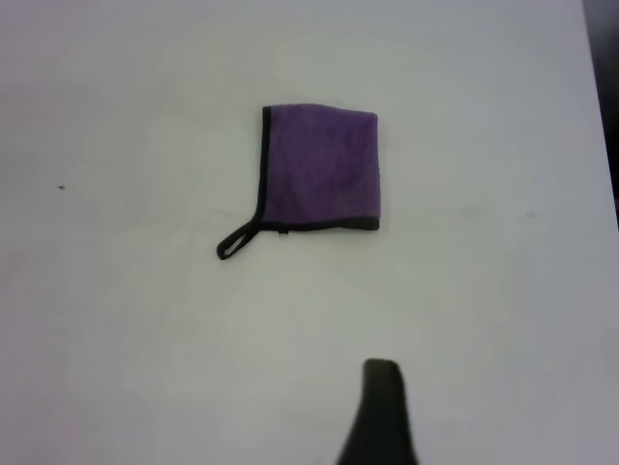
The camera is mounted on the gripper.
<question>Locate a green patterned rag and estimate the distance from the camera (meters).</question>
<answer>Not in view</answer>
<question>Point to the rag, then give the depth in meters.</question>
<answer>321,169, 0.542 m</answer>
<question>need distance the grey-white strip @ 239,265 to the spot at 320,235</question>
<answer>No grey-white strip visible</answer>
